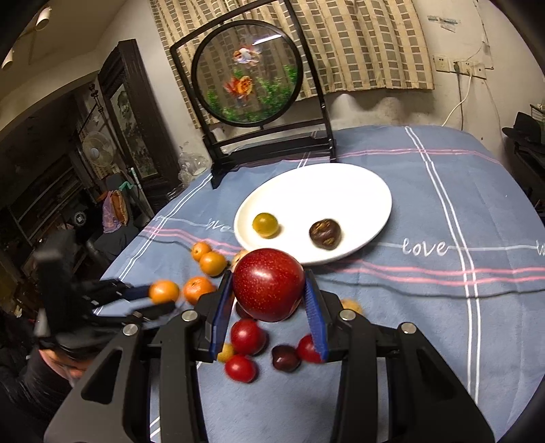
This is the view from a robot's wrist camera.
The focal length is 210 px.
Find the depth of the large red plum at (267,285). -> 105mm
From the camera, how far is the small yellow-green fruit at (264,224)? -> 314mm
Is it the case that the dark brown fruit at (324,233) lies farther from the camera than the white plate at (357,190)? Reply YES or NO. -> NO
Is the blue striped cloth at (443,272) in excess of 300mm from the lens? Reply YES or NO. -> NO
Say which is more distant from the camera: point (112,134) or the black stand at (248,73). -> Point (112,134)
